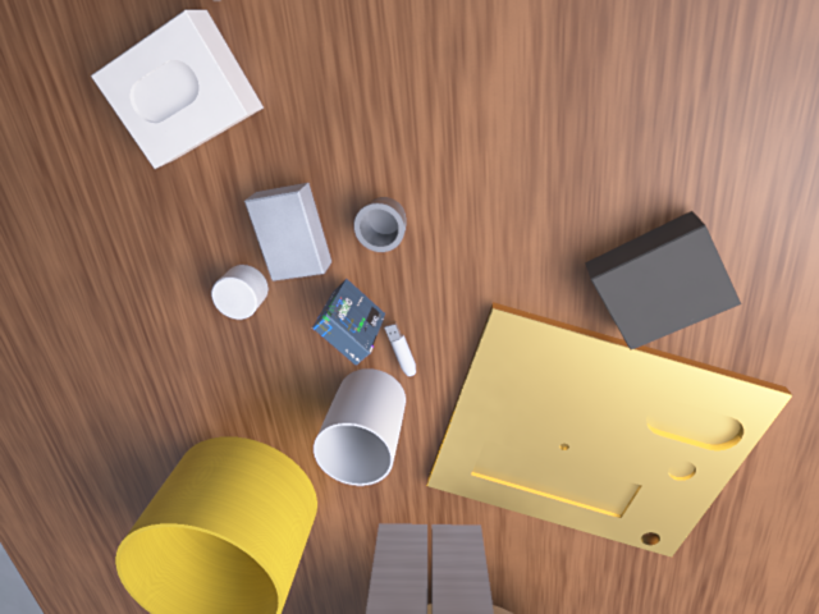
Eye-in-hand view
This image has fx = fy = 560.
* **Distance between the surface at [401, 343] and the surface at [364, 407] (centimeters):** 5.1 centimetres
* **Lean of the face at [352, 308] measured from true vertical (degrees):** 0 deg
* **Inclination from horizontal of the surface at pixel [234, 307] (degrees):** 0 deg
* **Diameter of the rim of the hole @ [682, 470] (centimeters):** 1.9 centimetres
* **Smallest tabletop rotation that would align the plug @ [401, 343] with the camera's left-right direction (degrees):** 70 deg
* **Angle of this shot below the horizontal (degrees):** 61 deg
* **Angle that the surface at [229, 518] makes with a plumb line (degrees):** 0 deg
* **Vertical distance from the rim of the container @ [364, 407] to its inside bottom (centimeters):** 5.9 centimetres
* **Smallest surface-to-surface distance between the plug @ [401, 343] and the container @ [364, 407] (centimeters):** 1.3 centimetres
